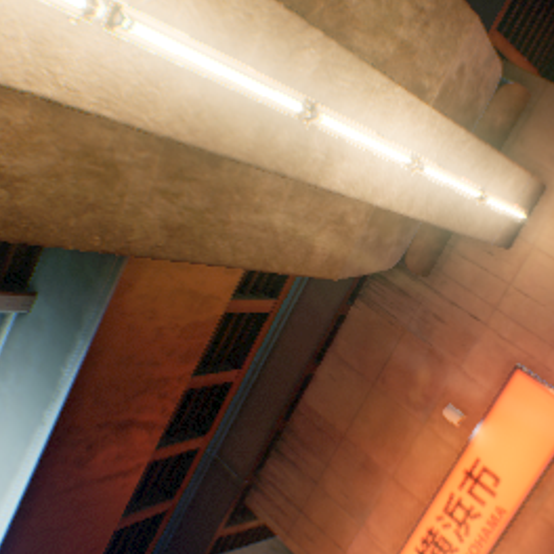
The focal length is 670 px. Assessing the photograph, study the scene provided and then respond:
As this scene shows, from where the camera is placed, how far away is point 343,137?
777cm

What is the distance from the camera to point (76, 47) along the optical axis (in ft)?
17.4

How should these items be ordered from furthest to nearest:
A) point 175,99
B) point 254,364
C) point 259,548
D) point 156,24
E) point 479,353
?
point 259,548, point 254,364, point 479,353, point 175,99, point 156,24

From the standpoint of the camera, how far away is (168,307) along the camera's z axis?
9716mm

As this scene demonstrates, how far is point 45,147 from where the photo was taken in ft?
20.7

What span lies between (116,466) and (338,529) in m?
6.75

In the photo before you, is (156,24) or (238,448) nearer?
(156,24)

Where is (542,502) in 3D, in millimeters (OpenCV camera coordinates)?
(5350, 4562, 12543)

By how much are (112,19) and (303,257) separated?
4.89 m

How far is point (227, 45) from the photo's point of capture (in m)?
6.13

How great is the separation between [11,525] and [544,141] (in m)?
11.4

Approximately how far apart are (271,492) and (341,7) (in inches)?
489

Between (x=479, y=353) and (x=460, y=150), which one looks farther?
(x=479, y=353)

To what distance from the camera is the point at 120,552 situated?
15.9 m

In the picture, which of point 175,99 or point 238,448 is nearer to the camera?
point 175,99

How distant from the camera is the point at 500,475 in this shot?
42.5ft

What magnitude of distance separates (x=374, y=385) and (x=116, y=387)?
696 cm

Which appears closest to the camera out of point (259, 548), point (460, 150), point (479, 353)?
point (460, 150)

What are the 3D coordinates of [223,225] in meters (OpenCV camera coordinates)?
(-0.55, -0.58, 8.26)

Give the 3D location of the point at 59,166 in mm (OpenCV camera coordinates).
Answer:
(-1823, -945, 6484)

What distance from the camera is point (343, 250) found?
10299 millimetres

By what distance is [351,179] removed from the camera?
836 centimetres

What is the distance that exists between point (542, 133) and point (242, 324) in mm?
7295
